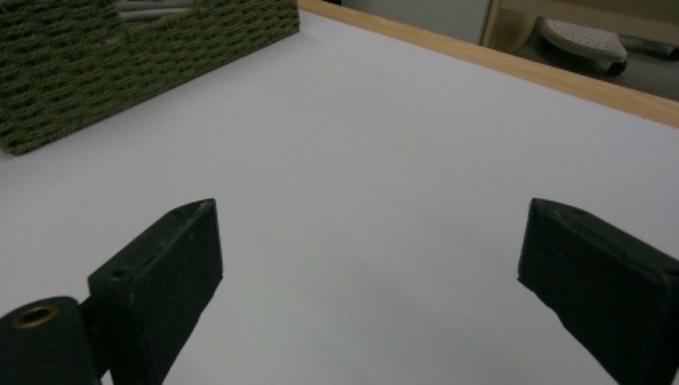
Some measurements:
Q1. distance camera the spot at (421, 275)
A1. It's roughly 8.9 inches from the lens.

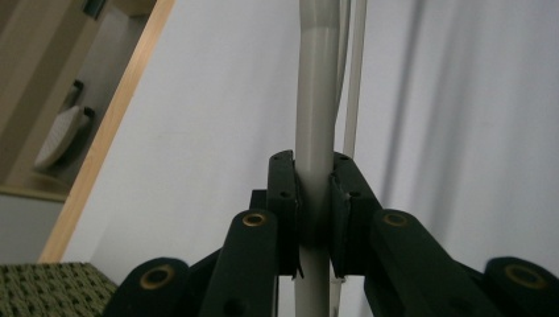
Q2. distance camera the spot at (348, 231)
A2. It's roughly 3.0 inches from the lens.

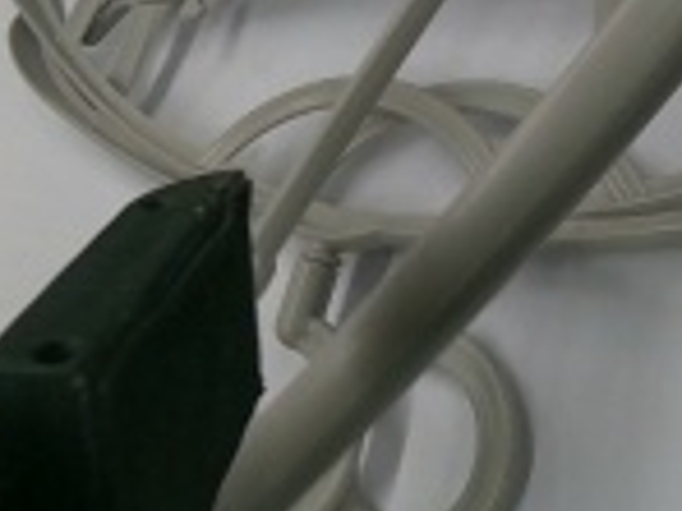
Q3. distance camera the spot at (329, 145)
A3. It's roughly 11.3 inches from the lens.

